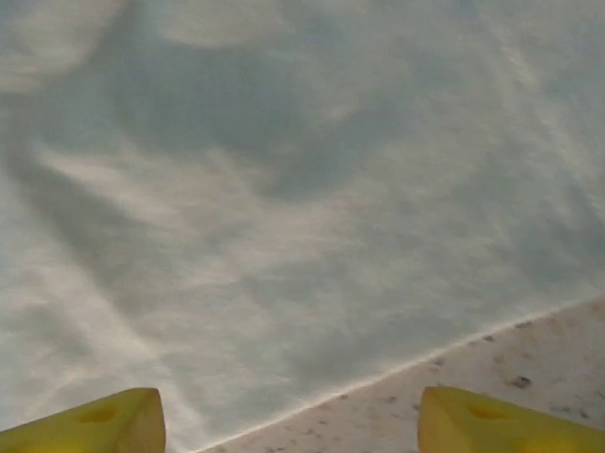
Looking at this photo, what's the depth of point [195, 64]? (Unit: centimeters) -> about 10.6 cm
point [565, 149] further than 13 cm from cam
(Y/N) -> N
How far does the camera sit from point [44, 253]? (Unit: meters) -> about 0.131 m
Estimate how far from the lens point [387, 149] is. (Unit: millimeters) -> about 106 mm
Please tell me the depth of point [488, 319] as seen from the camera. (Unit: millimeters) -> about 116 mm
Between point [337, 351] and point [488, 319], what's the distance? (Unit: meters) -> about 0.035 m
